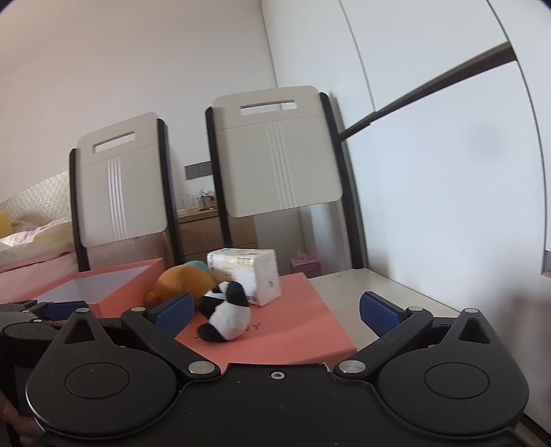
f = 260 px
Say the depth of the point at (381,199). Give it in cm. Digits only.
49.8

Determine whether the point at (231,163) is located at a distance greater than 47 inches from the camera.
No.

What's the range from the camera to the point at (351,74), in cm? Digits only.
49.8

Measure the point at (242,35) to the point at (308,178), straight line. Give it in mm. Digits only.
1373

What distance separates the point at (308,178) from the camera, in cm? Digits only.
61.1

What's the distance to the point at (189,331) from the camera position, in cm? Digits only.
34.0

